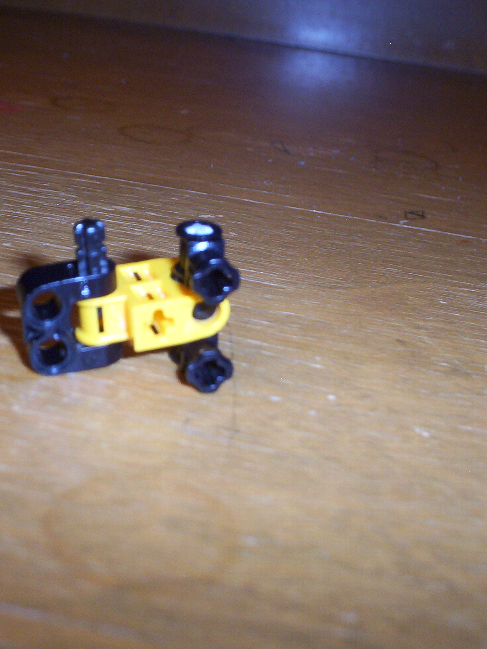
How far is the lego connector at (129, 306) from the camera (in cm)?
14.6
